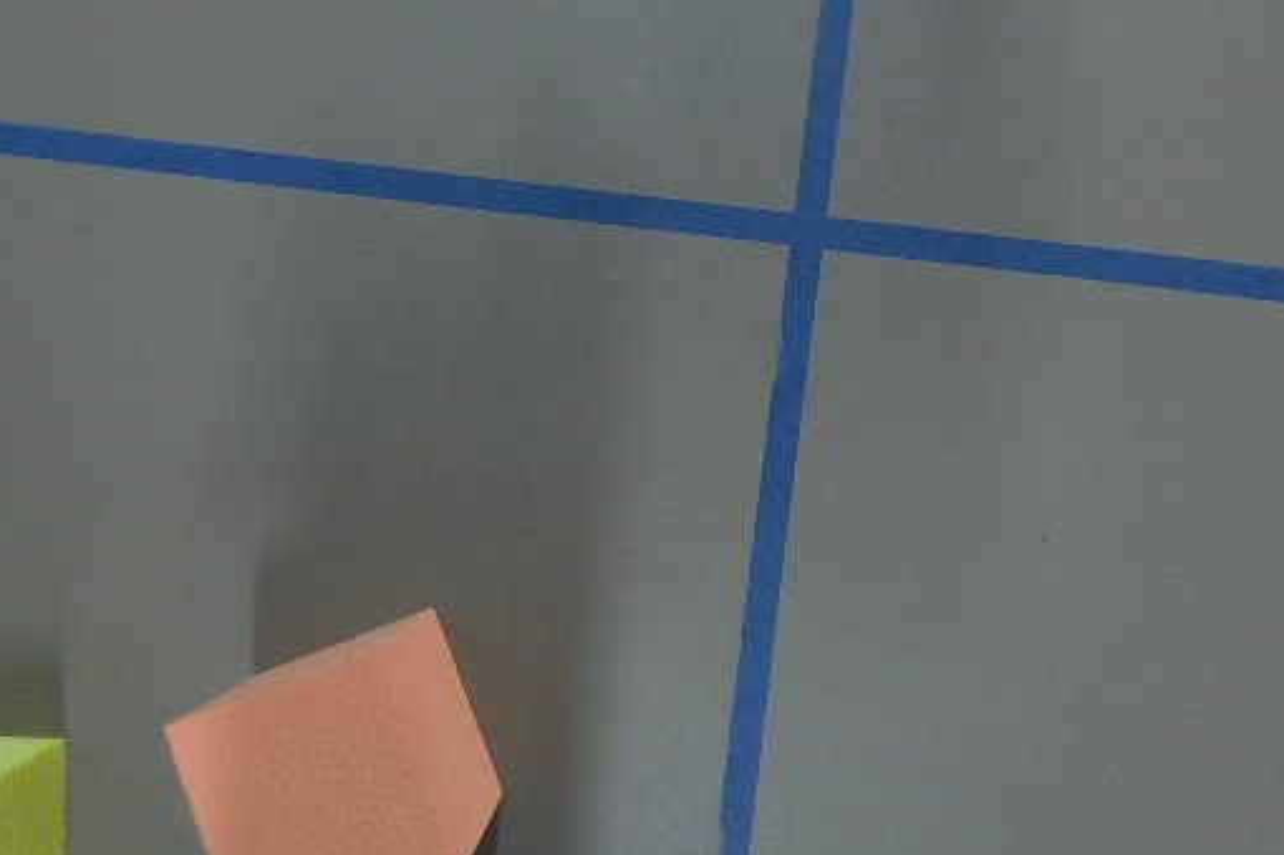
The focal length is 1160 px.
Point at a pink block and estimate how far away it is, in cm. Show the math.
Location: (339, 778)
Endpoints: (199, 832), (478, 728)
Apparent size = sqrt((478 - 199)^2 + (832 - 728)^2) = 298 px
Real size: about 8.1 cm
Depth = focal length * real size / apparent size = 1160 * 8.1 / 298 = 31.5 cm
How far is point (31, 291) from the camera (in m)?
0.366
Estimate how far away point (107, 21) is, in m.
0.368
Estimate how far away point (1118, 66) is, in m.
0.354
